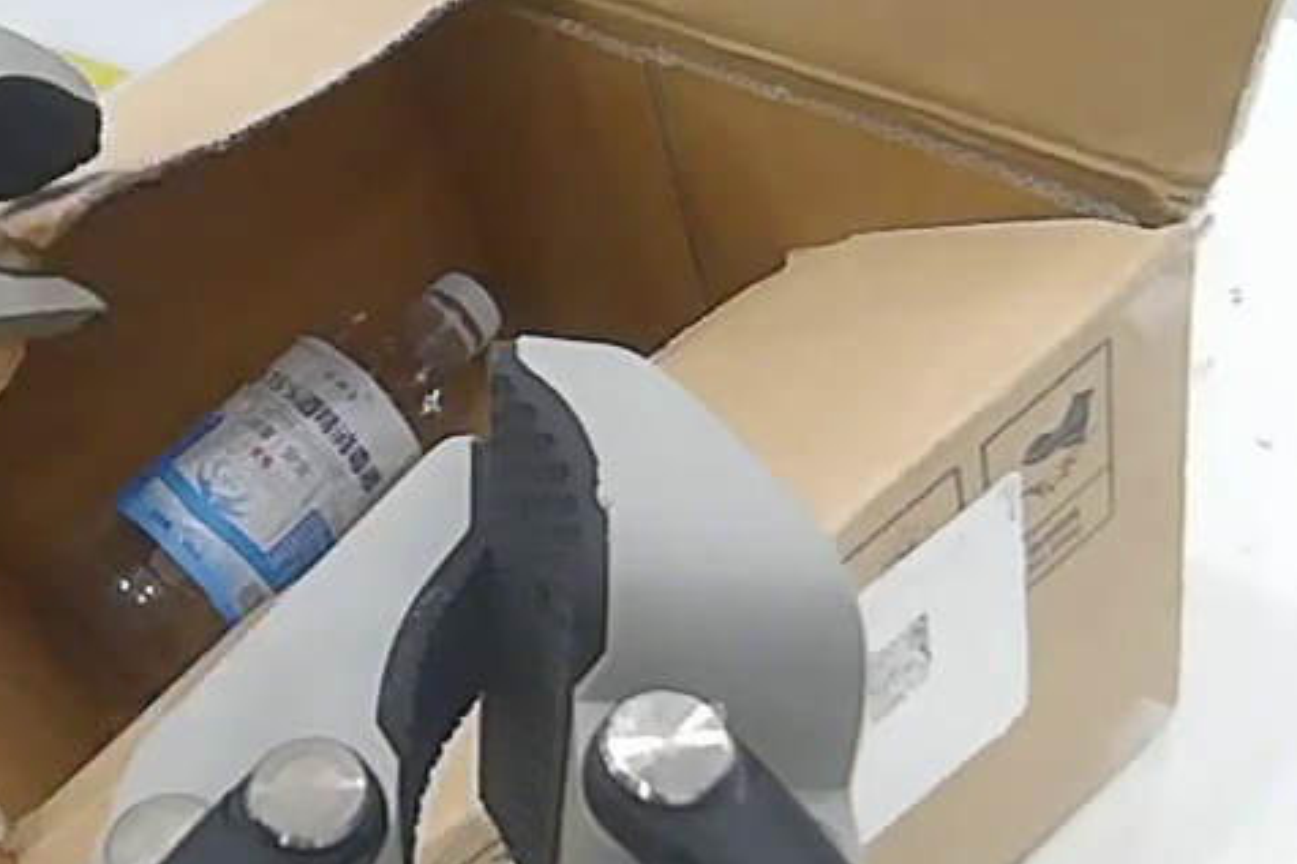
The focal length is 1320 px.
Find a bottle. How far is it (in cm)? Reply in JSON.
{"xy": [282, 472], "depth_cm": 36.6}
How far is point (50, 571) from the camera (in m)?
0.389
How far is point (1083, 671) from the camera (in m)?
0.285
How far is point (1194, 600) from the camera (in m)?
0.350
